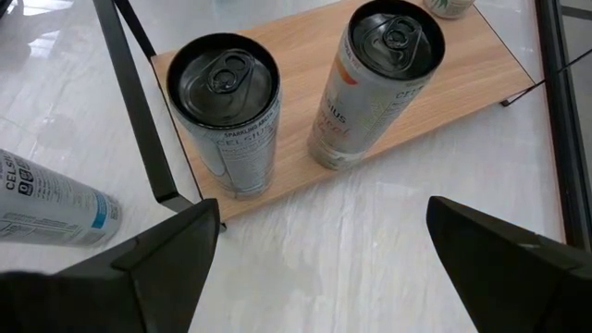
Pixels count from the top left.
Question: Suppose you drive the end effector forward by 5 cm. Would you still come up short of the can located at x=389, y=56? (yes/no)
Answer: Yes.

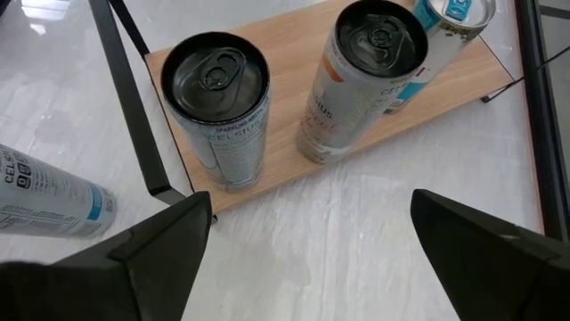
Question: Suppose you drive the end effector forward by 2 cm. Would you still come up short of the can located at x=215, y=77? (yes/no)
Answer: Yes.

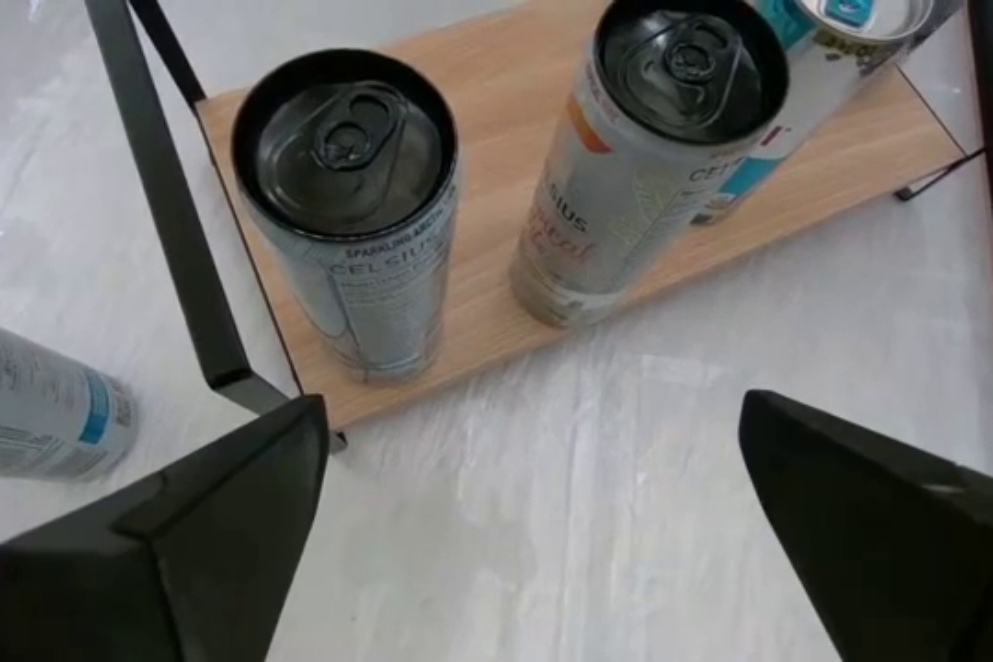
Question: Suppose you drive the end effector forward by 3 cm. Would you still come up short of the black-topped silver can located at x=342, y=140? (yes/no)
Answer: Yes.

